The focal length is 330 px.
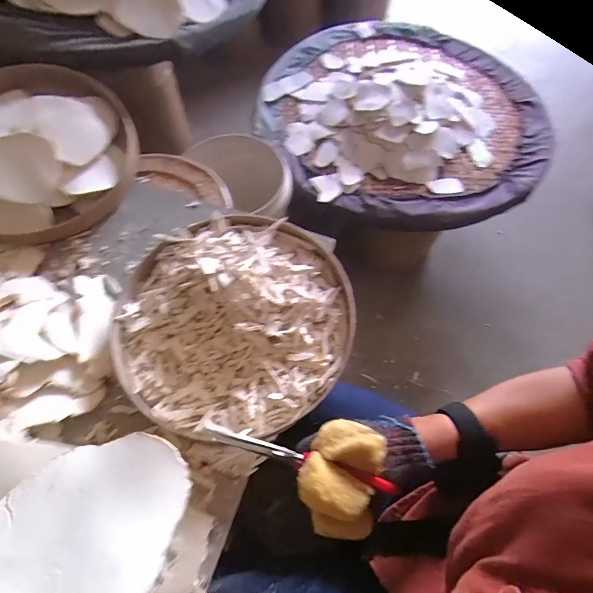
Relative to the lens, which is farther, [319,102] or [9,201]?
[319,102]

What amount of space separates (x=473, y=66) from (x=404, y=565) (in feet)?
3.702

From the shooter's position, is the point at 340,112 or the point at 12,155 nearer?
the point at 12,155

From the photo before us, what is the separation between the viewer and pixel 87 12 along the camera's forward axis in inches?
28.20

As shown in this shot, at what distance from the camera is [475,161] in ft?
2.767

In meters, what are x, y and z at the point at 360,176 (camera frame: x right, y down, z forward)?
(0.166, -0.312, 0.861)

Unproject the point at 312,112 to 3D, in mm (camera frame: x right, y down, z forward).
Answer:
(46, -521, 940)

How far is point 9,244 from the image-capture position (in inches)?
19.46

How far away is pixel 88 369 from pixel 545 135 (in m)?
1.163

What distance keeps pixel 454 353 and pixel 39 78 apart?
3.644 ft

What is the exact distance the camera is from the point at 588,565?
0.576ft

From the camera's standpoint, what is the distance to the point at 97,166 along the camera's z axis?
20.52 inches

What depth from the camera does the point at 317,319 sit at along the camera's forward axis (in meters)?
0.437

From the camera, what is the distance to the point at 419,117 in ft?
2.654

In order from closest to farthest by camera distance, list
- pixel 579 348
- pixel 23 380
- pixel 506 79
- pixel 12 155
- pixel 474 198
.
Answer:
pixel 23 380 < pixel 12 155 < pixel 474 198 < pixel 506 79 < pixel 579 348

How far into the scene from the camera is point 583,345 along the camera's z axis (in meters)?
1.032

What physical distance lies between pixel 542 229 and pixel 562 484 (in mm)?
1180

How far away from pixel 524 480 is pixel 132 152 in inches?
26.50

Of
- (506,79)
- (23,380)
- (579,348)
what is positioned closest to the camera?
(23,380)

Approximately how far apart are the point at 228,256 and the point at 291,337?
5.22 inches

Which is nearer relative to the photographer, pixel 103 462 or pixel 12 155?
pixel 103 462

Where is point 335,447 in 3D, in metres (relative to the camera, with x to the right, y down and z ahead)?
(0.034, 0.133, 0.294)

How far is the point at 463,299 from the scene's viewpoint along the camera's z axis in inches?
40.43
